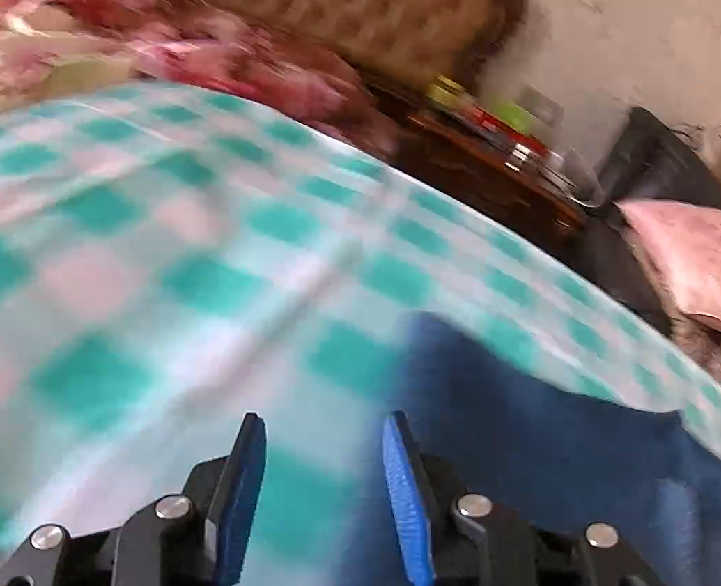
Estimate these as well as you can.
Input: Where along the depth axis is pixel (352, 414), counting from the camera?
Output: Around 24.1 cm
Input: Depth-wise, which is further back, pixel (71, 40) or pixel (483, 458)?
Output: Pixel (71, 40)
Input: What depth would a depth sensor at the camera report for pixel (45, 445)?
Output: Around 14.8 cm
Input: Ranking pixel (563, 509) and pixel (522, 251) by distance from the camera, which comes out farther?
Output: Pixel (522, 251)
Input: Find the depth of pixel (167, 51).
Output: Around 67.0 cm
